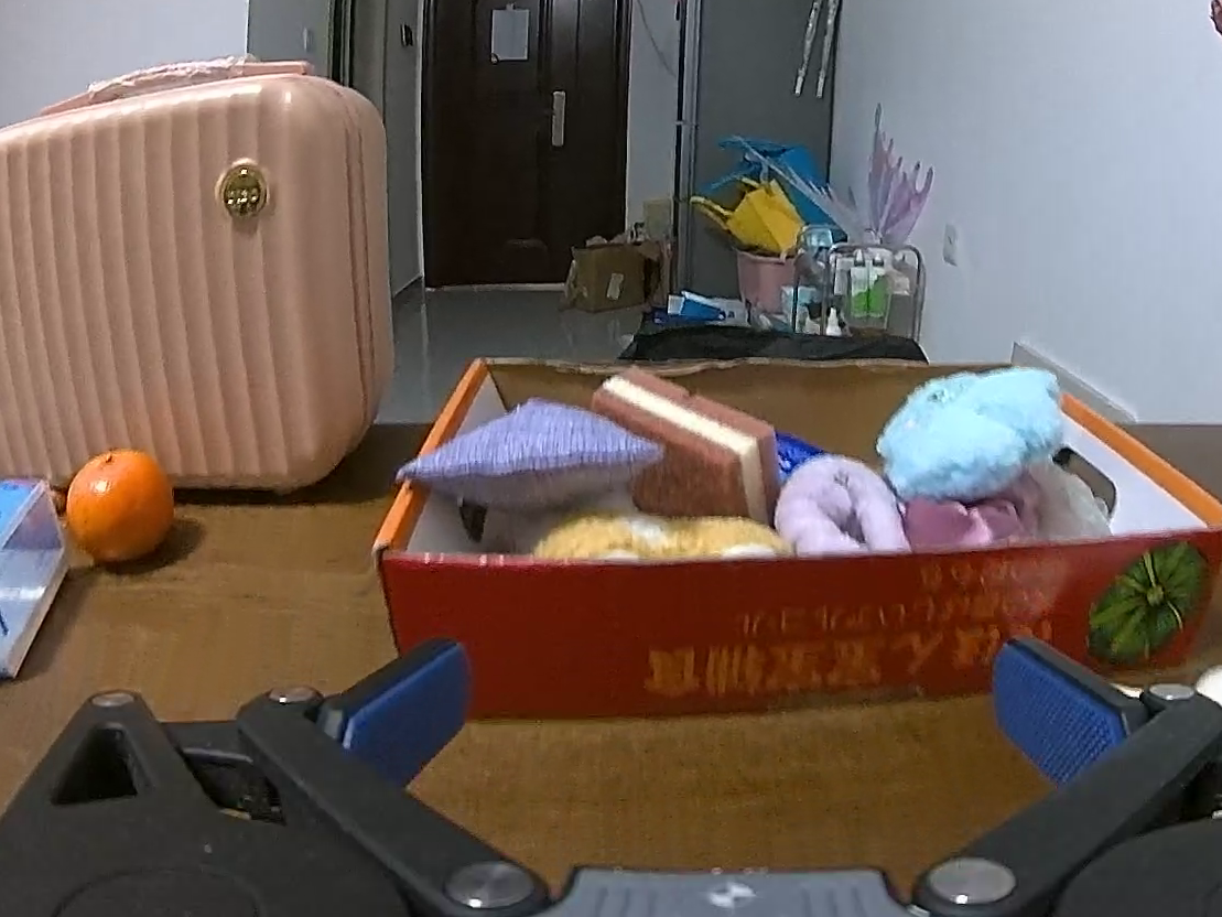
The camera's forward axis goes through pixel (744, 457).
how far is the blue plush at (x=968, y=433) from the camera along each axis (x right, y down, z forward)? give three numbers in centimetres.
[10.0, -0.4, 34.4]
